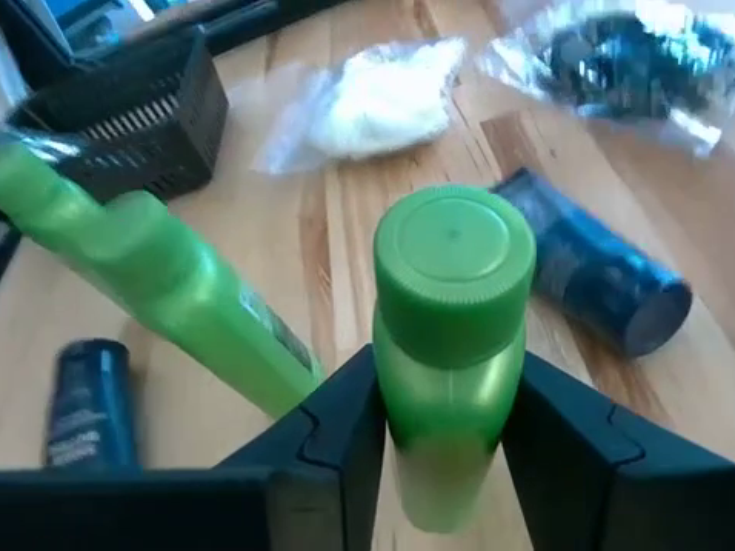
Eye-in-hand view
Suppose a robot must pull the dark navy tube, not push it, so it lines up with the image centre. Which side of the dark navy tube should the gripper hold, left or right?
=> left
If something is placed just left of the white soft packet at (x=389, y=90) in the picture, is it on the side of the white soft packet at (x=389, y=90) that faces the dark navy tube?
=> no
If a waterline drawn on the image rose steadily from its bottom edge, which of the white soft packet at (x=389, y=90) or the dark navy tube would it reach first?
=> the dark navy tube
Suppose one were moved onto the camera's line of sight to the other, both keeping their distances. Which of the round green cap at (x=451, y=328) or the dark navy tube would be blocked?
=> the dark navy tube
Moving straight at a fixed speed, which of the round green cap at (x=451, y=328) or the dark navy tube would take the camera more seconds to touch?
=> the dark navy tube
